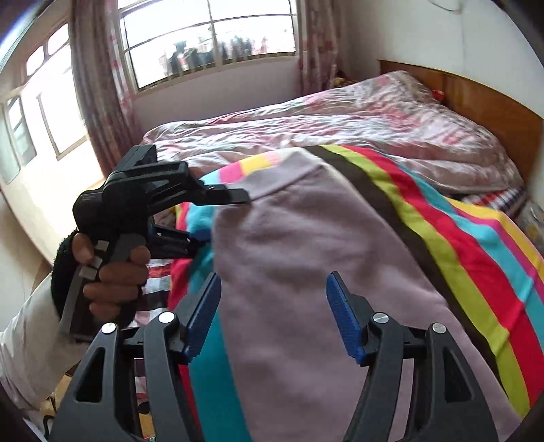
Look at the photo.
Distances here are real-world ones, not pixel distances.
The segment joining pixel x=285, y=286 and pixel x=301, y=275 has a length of 1.8 cm.
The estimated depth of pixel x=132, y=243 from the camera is 15.4 cm.
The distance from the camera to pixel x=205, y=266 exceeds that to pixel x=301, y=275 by 4.7 cm.
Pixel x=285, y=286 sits 18.0 cm from the camera.
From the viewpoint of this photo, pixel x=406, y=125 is 93.3 cm away.
